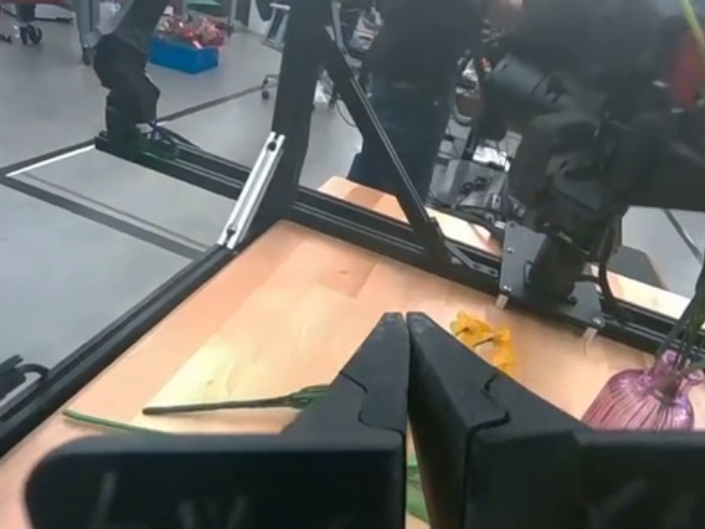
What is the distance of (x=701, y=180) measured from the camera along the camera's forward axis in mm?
264

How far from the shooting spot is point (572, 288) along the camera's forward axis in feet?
1.825

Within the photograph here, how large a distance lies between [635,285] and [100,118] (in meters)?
2.959

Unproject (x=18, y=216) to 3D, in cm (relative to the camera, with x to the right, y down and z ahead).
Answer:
(-126.9, -18.2, 182.2)

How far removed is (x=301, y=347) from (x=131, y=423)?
0.150 meters

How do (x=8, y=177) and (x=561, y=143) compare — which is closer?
(x=561, y=143)

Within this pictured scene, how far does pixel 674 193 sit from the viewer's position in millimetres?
276

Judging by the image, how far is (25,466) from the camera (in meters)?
0.292

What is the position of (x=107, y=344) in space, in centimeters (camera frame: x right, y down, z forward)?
(-19.5, 6.4, 38.3)

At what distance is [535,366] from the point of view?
1.577ft

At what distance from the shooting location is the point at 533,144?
0.871ft

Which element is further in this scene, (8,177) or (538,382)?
(8,177)

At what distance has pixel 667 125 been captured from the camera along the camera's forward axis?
267mm

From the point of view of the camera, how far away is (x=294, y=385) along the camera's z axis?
39.1 centimetres

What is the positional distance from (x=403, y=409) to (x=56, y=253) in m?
1.940

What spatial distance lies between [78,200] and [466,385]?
2.278m

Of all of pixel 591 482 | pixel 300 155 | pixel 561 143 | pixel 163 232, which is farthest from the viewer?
pixel 163 232
